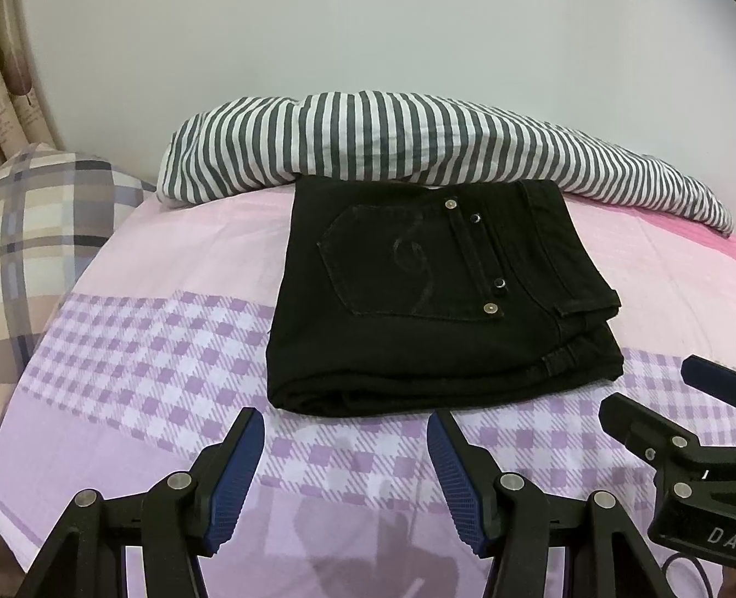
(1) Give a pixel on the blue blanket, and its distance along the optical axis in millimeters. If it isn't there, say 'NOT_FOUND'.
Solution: NOT_FOUND
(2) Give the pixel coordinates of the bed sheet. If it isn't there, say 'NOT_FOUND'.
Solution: (150, 371)
